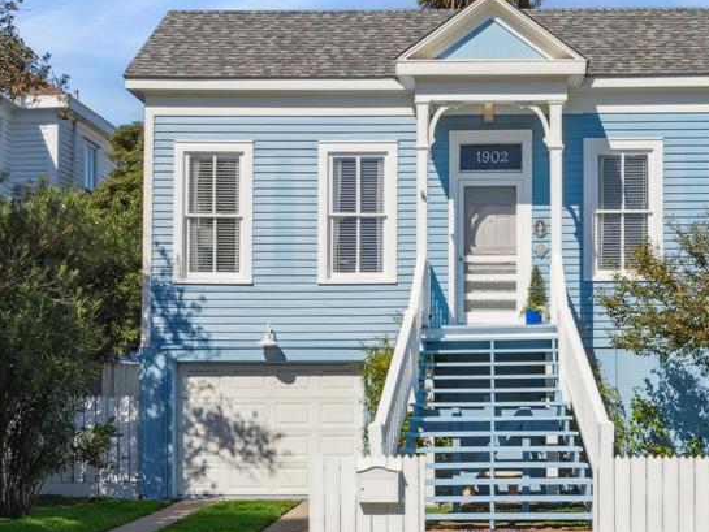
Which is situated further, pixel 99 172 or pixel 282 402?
pixel 99 172

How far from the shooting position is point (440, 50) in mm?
15829

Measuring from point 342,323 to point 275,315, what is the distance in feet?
3.20

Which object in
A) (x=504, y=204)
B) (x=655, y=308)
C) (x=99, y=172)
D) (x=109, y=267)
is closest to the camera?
(x=655, y=308)

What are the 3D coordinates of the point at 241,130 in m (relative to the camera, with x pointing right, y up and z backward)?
(-1.61, 1.94, -17.10)

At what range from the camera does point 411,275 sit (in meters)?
16.7

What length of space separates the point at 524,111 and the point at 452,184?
1464mm

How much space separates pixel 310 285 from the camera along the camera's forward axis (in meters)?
16.9

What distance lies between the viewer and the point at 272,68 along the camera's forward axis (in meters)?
17.0

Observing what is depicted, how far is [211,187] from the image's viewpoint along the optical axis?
17.2 metres

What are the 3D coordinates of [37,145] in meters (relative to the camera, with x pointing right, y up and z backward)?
(-7.87, 3.01, -30.15)

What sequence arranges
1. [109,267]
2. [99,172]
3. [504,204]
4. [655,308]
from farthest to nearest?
[99,172]
[109,267]
[504,204]
[655,308]

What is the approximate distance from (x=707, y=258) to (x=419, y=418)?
4.05m

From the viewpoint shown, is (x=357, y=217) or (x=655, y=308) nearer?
(x=655, y=308)

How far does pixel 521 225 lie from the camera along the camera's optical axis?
54.5 feet

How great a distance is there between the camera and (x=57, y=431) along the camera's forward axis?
48.2 feet

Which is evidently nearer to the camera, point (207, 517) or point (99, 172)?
point (207, 517)

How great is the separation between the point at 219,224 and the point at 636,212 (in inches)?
236

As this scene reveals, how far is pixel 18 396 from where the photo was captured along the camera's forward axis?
14.4m

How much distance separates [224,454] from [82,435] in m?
2.18

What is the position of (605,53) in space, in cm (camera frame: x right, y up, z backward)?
(365, 309, -1685)

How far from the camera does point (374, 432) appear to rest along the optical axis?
37.0ft

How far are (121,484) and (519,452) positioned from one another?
686 centimetres
